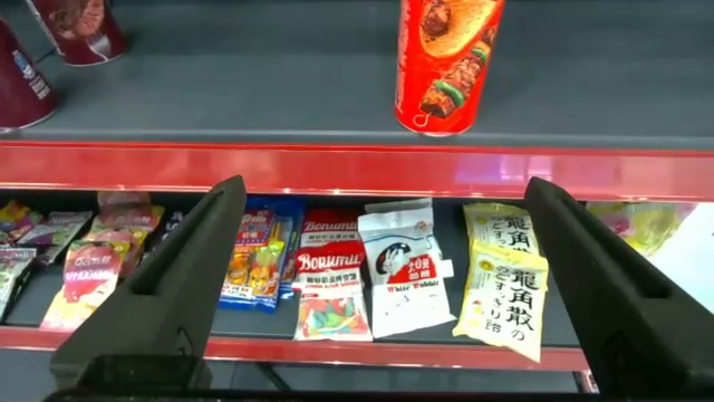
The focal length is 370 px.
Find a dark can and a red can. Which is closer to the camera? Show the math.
Dark can: pixel (28, 104), depth ≈ 30.0 cm
Red can: pixel (447, 27), depth ≈ 22.6 cm
Comparison: 22.6 < 30.0
Answer: red can
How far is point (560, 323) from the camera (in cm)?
61.0
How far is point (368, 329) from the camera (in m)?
0.60
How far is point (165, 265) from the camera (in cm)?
8.5
